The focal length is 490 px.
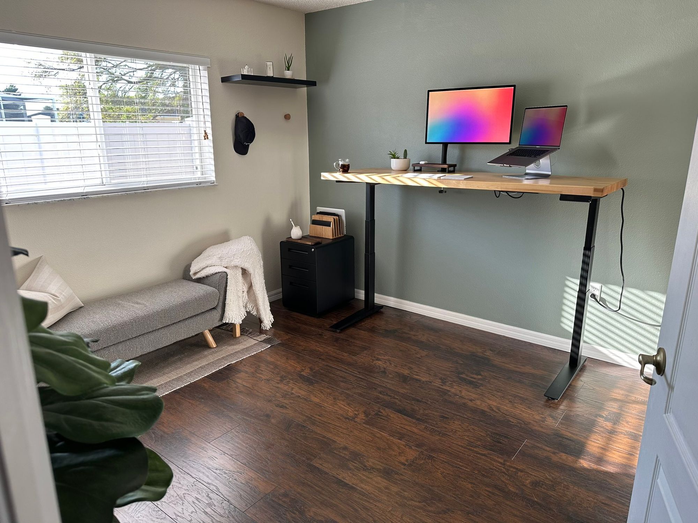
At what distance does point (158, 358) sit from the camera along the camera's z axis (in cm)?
316

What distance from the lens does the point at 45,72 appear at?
8.91ft

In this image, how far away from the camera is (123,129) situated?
3.11 metres

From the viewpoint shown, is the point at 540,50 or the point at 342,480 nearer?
the point at 342,480

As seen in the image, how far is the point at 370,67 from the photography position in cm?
382

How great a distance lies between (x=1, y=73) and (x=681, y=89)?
140 inches

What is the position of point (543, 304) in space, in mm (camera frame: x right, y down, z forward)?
(1306, 291, 3299)

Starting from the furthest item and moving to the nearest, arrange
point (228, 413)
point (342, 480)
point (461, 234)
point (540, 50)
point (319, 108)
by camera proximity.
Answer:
point (319, 108) > point (461, 234) > point (540, 50) > point (228, 413) > point (342, 480)

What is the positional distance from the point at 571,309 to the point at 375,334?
1.31 metres

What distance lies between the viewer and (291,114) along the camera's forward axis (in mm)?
4180

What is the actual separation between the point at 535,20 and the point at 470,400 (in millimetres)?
2315

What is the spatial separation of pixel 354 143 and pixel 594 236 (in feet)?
6.71

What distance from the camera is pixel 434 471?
83.1 inches

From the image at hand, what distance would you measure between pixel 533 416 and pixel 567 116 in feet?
5.85

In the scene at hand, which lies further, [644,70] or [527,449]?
[644,70]

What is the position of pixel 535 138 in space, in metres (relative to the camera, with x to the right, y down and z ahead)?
(1.10, -0.72, 2.90)

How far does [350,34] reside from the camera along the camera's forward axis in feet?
12.7

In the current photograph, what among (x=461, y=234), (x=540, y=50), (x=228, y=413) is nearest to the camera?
(x=228, y=413)

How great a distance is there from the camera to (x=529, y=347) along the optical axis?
10.9 ft

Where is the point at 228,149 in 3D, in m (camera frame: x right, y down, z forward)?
(-0.91, -0.85, 3.71)

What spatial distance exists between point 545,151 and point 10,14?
9.62ft

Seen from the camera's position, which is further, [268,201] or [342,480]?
[268,201]

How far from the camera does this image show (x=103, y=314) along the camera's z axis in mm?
2752
